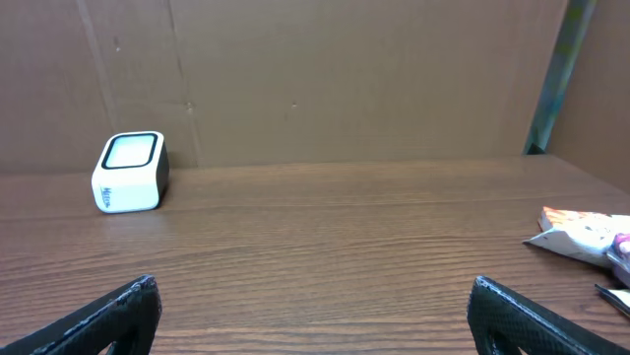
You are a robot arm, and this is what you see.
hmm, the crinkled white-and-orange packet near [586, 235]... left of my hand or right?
right

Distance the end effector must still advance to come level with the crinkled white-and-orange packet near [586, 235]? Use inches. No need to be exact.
9 inches

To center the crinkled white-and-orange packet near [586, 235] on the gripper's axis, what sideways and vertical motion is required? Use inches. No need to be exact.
right 12 inches; down 5 inches

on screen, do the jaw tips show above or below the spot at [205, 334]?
above

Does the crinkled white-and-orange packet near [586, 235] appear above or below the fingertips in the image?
above

